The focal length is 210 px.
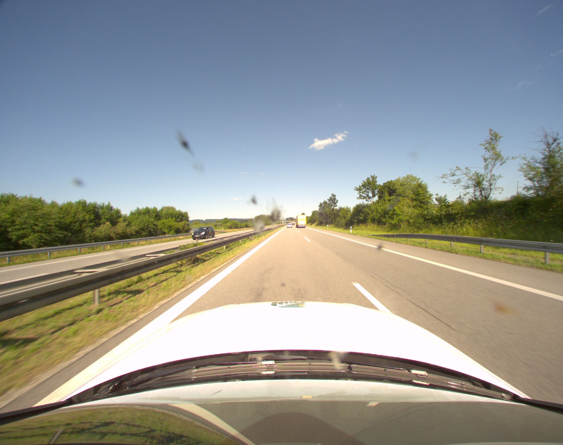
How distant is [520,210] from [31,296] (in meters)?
19.8

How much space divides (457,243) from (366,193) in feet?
74.3

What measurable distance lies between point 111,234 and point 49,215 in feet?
23.8

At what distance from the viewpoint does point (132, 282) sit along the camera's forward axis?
566cm

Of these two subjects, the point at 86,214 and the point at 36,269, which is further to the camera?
the point at 86,214

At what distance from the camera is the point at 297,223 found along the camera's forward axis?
6451cm

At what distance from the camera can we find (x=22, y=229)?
809 inches

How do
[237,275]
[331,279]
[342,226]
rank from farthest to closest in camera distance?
[342,226] > [237,275] > [331,279]

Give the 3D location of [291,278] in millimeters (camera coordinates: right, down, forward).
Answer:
(171, 1556, 5841)

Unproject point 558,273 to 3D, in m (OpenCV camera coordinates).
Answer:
(7.77, 1.46, 6.00)

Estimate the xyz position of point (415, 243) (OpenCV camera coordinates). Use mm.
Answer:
(8275, 1407, 13410)

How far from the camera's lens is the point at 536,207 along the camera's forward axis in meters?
11.2

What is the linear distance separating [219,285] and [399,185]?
60.9 meters

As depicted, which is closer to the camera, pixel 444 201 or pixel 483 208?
pixel 483 208

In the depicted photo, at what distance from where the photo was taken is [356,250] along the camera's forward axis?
37.0 feet

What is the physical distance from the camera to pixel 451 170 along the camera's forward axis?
627 inches

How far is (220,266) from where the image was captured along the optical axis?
25.1 ft

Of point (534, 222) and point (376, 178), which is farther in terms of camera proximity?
point (376, 178)

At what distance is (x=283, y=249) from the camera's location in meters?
12.5

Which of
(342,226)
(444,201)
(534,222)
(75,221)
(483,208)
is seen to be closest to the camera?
(534,222)

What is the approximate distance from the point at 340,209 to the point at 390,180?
20.7 m

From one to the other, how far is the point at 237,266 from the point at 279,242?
9733mm

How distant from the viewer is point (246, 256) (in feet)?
32.5
